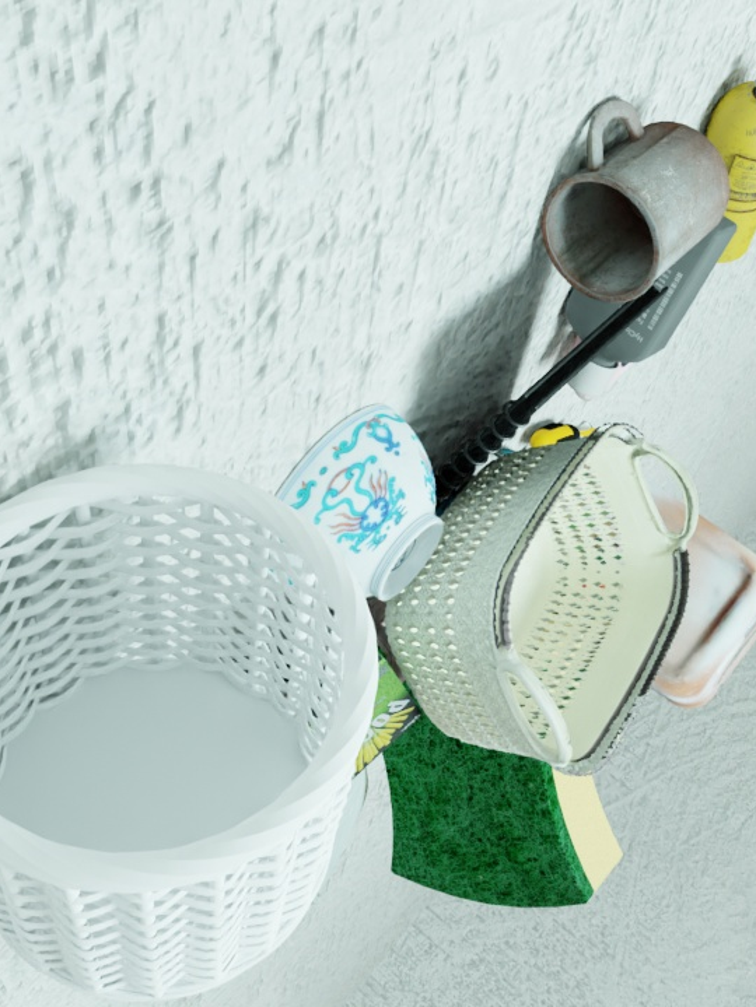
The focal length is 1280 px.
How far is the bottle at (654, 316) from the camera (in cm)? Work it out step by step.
Edges: (572, 335), (735, 228)
Actual size across the view ~ 15.2 cm
Apparent size = sqrt((735 - 572)**2 + (335 - 228)**2) = 195 px
Depth = focal length * actual size / apparent size = 1280 * 15.2 / 195 = 99.8 cm
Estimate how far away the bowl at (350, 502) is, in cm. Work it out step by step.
Edges: (322, 437), (430, 559)
Actual size across the view ~ 10.6 cm
Apparent size = sqrt((430 - 322)**2 + (559 - 437)**2) = 163 px
Depth = focal length * actual size / apparent size = 1280 * 10.6 / 163 = 83.2 cm
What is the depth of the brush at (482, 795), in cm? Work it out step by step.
Edges: (362, 749), (603, 882)
Actual size across the view ~ 23.6 cm
Apparent size = sqrt((603 - 362)**2 + (882 - 749)**2) = 275 px
Depth = focal length * actual size / apparent size = 1280 * 23.6 / 275 = 109.8 cm
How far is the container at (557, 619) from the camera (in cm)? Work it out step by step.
Edges: (647, 442), (454, 740)
Actual size across the view ~ 25.2 cm
Apparent size = sqrt((647 - 454)**2 + (740 - 442)**2) = 355 px
Depth = focal length * actual size / apparent size = 1280 * 25.2 / 355 = 90.9 cm
